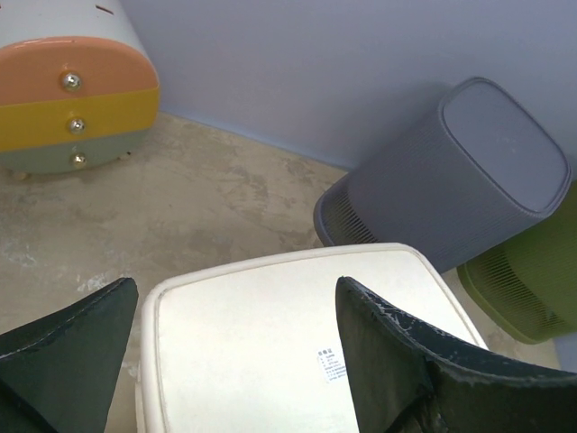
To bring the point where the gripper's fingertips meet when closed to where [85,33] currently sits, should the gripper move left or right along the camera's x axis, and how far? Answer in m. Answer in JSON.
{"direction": "left", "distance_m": 0.195}

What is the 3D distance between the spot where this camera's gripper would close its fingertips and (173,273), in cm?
46.0

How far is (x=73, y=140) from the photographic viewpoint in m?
0.493

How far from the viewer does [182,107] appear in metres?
0.708

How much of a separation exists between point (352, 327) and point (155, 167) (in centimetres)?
58.8

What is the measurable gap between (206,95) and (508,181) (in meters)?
0.488

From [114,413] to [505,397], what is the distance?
1.740ft

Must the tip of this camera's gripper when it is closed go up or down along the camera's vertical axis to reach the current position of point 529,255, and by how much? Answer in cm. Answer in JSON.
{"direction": "down", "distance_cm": 4.4}

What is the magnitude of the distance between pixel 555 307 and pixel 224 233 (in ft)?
1.969

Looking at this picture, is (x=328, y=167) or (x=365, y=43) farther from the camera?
(x=328, y=167)

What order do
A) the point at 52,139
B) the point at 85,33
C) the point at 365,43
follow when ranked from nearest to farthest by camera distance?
1. the point at 85,33
2. the point at 52,139
3. the point at 365,43

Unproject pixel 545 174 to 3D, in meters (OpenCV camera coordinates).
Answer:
(0.344, -0.056, 0.547)

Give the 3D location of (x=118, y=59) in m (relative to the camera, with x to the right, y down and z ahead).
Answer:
(-0.195, -0.180, 0.428)

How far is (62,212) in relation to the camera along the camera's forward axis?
0.546m

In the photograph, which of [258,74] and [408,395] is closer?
[408,395]

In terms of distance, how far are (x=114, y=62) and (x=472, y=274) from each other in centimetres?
73.7

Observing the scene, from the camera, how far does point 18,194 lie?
20.88 inches

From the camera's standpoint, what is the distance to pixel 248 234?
0.660 m

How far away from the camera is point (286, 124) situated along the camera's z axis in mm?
738

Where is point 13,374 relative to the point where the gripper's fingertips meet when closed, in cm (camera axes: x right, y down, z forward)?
(-3.1, 0.4, -8.0)

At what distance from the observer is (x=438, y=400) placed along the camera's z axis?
0.069 metres

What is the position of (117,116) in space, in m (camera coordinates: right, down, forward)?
(-0.228, -0.133, 0.499)

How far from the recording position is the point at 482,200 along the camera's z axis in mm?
502

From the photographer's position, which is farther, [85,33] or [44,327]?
[85,33]

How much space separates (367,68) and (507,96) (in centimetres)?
21.0

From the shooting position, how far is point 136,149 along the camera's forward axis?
2.114ft

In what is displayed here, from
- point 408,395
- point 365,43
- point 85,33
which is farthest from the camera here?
point 365,43
